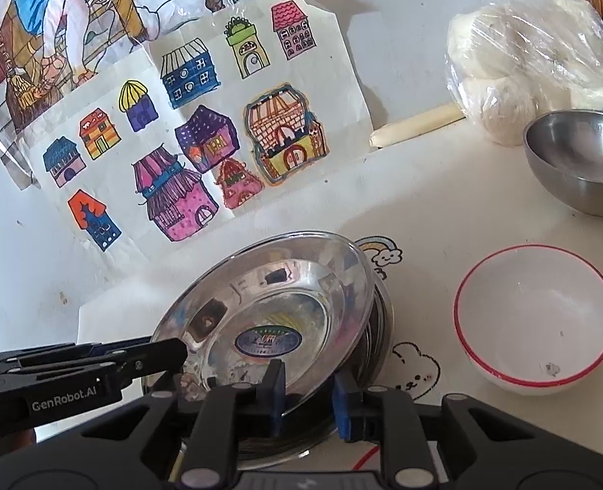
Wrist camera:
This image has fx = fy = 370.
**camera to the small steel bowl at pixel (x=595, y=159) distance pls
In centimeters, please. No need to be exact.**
22 cm

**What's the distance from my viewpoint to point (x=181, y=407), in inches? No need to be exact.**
3 in

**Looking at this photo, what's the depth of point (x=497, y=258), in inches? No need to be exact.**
7 in

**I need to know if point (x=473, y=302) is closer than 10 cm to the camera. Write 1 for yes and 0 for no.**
0

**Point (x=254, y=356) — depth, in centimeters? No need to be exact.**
17 cm

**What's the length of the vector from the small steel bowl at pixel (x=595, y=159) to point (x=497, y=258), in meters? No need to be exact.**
0.16 m

